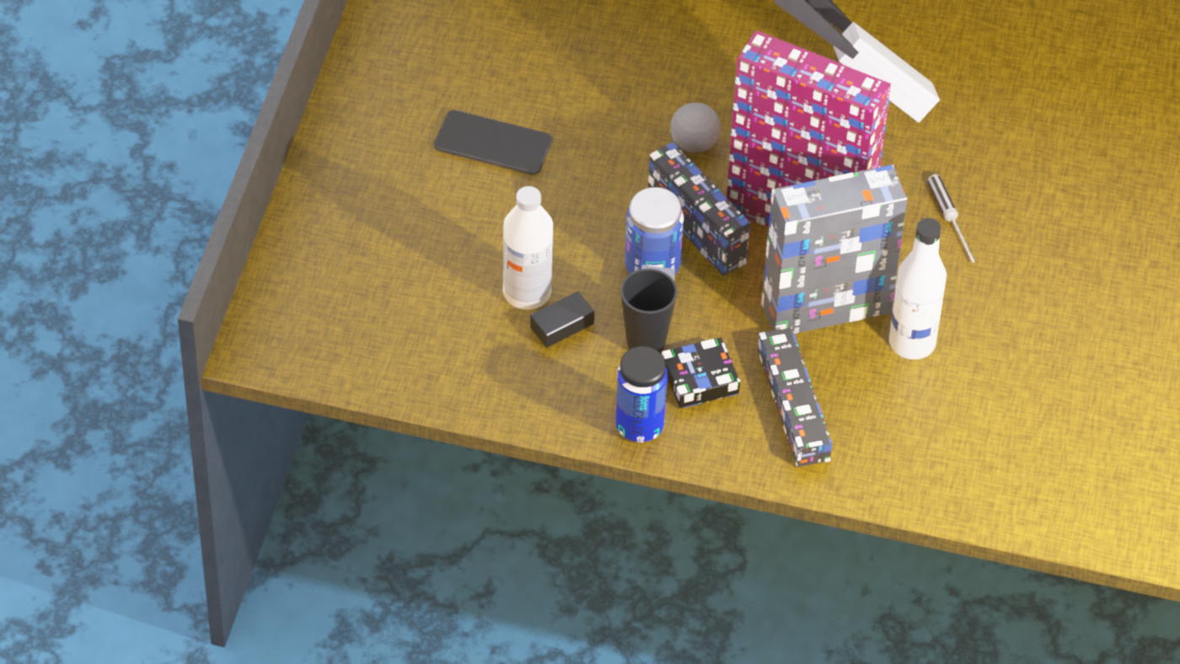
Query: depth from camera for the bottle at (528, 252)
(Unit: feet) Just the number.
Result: 16.1
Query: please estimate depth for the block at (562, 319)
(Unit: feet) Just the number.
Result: 16.2
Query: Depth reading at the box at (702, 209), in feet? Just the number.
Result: 16.4
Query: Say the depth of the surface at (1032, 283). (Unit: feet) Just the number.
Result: 16.5
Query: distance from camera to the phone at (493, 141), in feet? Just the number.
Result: 16.9
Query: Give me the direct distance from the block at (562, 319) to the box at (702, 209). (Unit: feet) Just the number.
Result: 0.8
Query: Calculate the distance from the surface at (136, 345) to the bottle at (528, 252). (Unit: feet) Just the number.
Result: 3.3
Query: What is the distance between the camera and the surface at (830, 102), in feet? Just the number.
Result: 15.9
